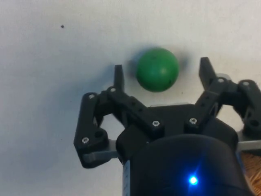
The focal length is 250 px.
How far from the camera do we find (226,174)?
0.338 ft

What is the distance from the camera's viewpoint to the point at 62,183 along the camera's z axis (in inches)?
14.76

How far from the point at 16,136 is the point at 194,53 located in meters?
0.237

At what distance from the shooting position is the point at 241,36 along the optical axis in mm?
259

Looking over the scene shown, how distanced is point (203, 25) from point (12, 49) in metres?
0.191

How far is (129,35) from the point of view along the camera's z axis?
248 millimetres

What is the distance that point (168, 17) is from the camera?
24.1 centimetres

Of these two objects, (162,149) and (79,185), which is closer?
(162,149)

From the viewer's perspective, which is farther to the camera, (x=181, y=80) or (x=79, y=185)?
(x=79, y=185)

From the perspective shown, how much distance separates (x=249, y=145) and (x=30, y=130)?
25.5cm

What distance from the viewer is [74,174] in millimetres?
364

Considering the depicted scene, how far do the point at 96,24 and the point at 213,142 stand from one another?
0.170 m

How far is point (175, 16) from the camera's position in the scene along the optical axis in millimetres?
240

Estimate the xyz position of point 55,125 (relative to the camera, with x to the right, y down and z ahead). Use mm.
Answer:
(-94, 29, 309)

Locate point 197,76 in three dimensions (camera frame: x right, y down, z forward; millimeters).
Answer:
(75, -29, 282)

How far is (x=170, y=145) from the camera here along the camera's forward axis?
0.117m

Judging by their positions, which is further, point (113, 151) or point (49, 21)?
point (49, 21)

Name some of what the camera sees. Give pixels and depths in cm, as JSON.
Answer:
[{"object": "ball", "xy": [157, 69], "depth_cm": 22.9}]
